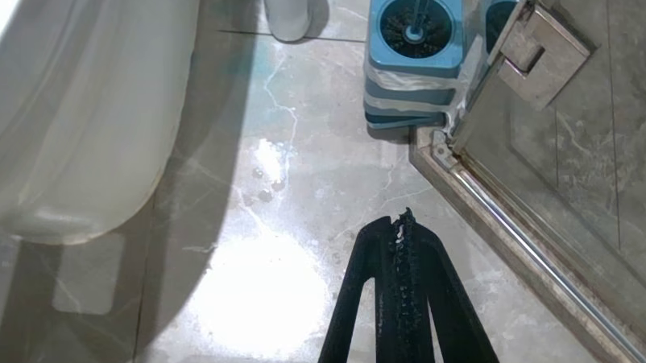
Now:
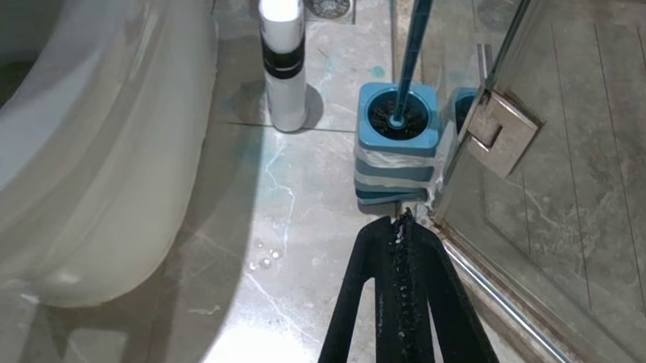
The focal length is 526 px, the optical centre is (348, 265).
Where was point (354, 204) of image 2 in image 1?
[363, 127]
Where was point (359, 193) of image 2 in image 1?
[369, 117]
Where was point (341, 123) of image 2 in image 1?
[349, 31]
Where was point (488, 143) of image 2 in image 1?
[525, 68]
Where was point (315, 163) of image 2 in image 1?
[320, 79]
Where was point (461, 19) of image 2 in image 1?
out of view
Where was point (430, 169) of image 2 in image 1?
[451, 91]
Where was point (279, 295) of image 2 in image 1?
[281, 231]
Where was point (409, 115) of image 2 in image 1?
[429, 26]
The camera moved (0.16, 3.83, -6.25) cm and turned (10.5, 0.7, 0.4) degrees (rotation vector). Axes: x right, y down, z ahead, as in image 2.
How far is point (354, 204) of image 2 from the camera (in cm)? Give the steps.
In image 1: (363, 127)
Lens distortion: small
With the camera's turn undone = (363, 127) rotated by (-10.5, -0.7, -0.4) degrees = (356, 226)
Parallax in y = 226 - 204 = 22 px
Pixels from centre = 226 - 265 = -39 px
Depth = (focal length * move down - pixels from centre * move ahead) / parallax = (526 * 3.83 - (-39) * (-6.25)) / 22 = (2014.58 - 243.75) / 22 = 1770.83 / 22 = 80.5 cm
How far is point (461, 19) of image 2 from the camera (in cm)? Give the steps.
In image 1: out of view, so can't triangulate
Depth by eye ≈ 47.1 cm
